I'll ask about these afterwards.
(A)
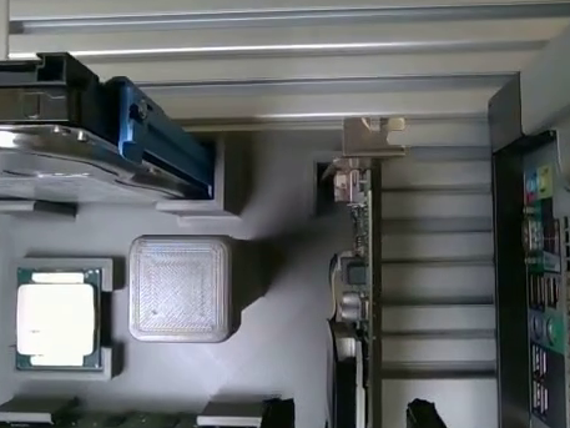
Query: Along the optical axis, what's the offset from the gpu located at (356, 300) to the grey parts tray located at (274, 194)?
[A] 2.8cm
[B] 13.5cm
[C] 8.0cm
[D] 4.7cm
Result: [C]
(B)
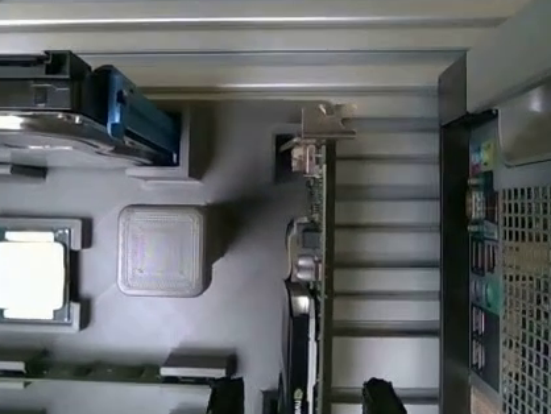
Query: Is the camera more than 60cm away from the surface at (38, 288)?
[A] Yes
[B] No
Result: [B]
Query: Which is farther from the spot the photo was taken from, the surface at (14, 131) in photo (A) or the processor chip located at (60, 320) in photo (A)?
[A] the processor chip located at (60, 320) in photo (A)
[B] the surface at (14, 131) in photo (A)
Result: [A]
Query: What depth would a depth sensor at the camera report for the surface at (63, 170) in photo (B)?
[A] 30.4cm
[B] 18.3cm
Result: [A]
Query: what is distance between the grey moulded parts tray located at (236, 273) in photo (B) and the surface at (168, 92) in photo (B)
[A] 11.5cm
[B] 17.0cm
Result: [A]
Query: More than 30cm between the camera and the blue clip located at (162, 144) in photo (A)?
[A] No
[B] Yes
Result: [A]
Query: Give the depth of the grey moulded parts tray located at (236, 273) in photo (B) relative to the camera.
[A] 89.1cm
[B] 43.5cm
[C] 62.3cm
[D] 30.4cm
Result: [D]
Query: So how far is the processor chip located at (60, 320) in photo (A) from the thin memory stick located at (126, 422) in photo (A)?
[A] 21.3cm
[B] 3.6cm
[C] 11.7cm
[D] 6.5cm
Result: [D]
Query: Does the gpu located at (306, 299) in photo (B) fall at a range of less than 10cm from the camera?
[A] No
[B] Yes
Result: [A]
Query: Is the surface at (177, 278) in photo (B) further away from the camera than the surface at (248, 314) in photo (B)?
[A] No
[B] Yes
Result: [A]
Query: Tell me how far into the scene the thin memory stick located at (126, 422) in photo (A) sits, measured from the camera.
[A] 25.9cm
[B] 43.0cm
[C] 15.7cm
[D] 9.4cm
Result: [A]
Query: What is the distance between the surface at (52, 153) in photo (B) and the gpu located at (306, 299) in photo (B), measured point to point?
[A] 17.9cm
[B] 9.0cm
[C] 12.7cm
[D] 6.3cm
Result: [C]
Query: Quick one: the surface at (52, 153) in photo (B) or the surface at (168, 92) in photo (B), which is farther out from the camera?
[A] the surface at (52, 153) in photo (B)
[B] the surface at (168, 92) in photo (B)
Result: [B]
